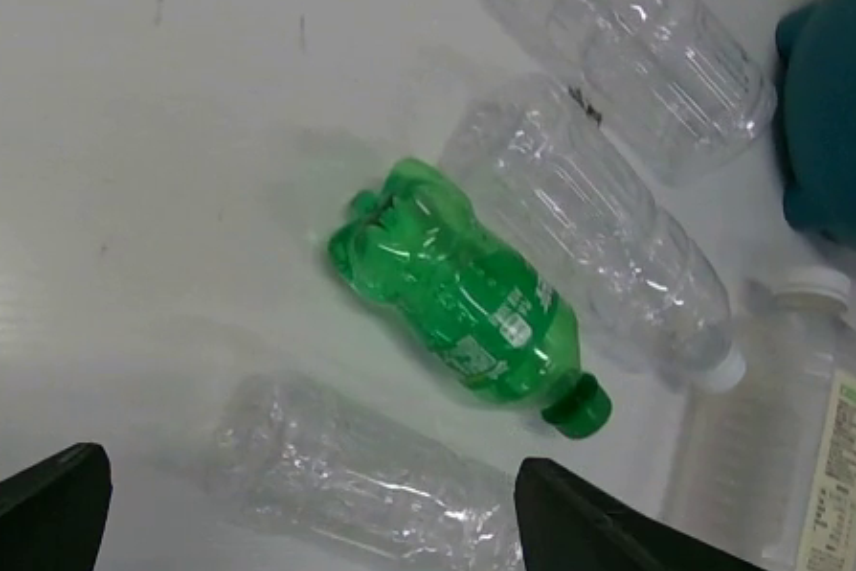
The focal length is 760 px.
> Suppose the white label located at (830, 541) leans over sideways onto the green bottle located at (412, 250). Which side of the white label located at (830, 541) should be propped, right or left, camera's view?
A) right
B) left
B
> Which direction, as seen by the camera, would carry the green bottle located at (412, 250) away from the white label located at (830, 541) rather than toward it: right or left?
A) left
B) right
A
